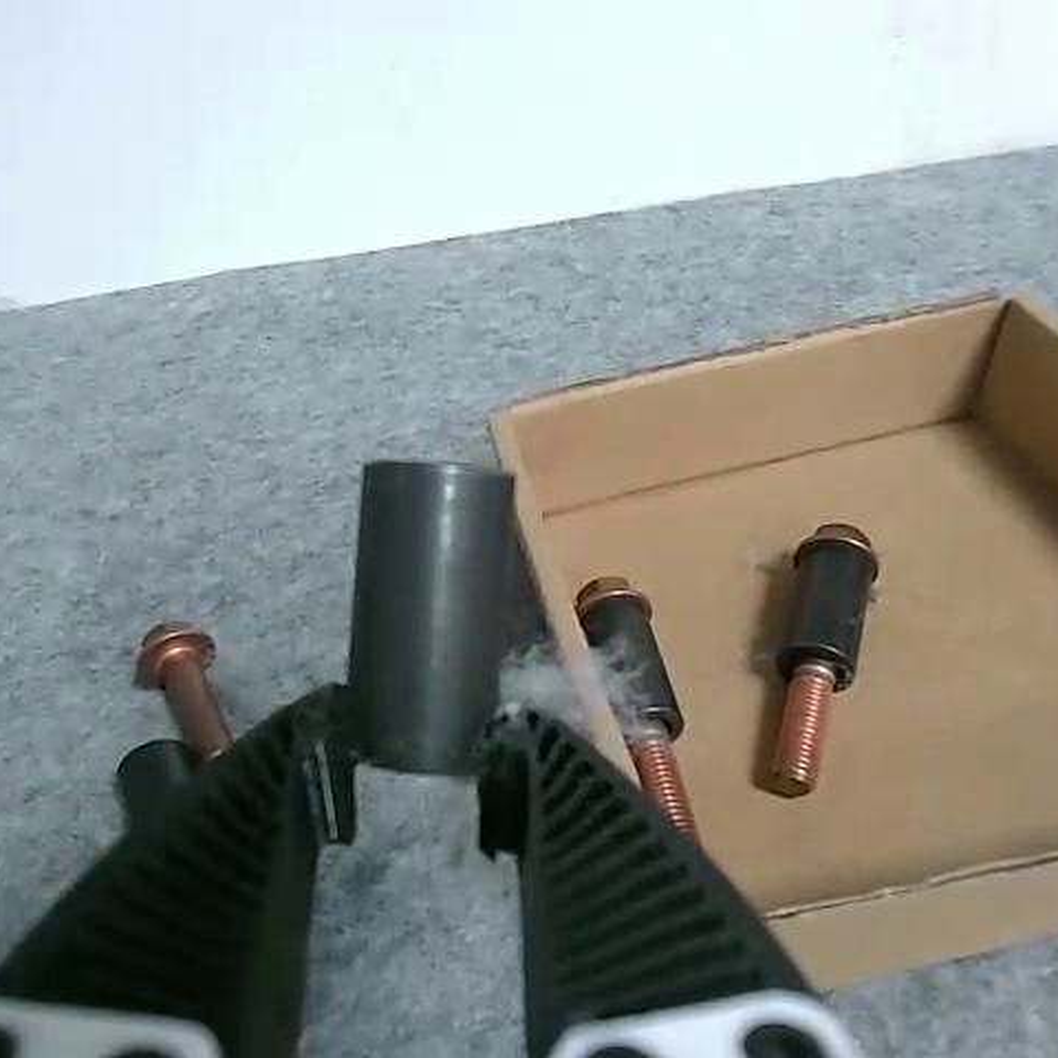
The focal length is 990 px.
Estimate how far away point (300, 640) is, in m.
0.27
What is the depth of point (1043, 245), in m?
0.37
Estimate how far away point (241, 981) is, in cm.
8.1
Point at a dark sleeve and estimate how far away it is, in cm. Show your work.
Location: (430, 607)
Edge pixels: (418, 772), (439, 465)
Apparent size = sqrt((439 - 418)^2 + (772 - 465)^2) = 308 px
True size: about 3.9 cm
Distance from the camera = focal length * true size / apparent size = 990 * 3.9 / 308 = 12.5 cm
